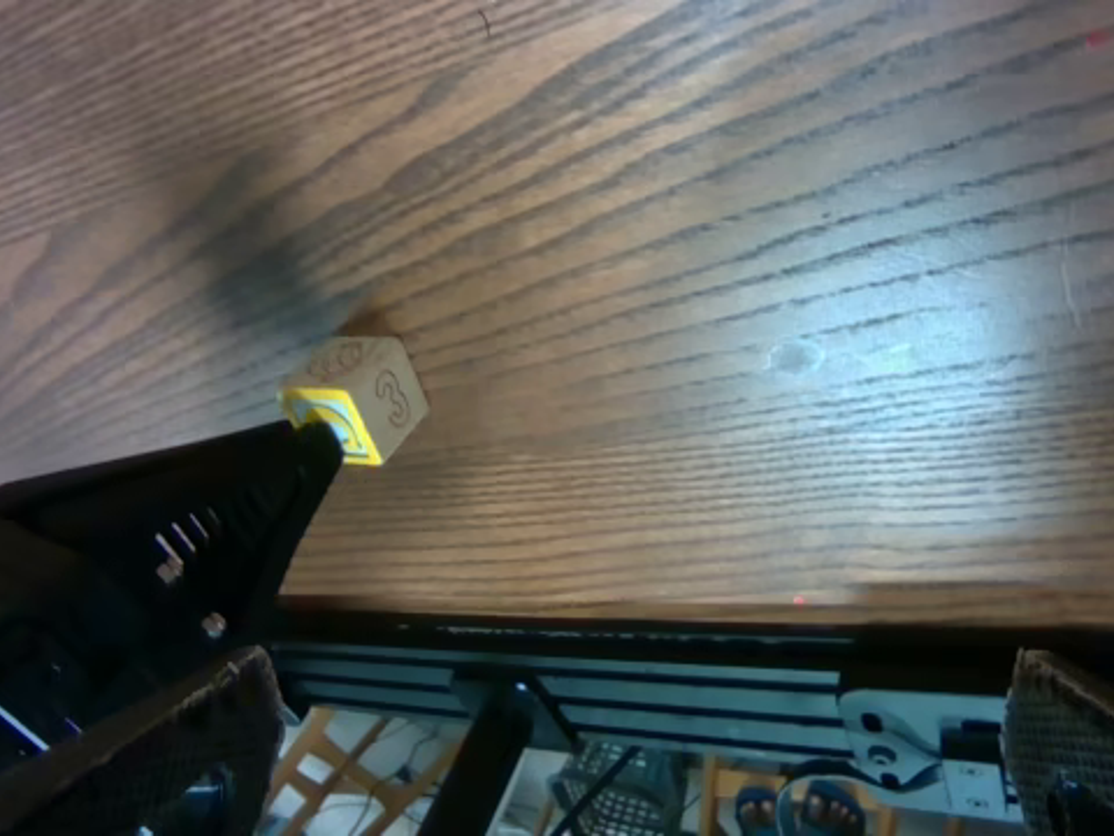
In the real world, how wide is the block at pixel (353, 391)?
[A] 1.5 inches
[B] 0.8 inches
A
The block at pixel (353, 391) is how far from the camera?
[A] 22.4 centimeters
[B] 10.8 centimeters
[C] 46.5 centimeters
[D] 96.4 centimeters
A
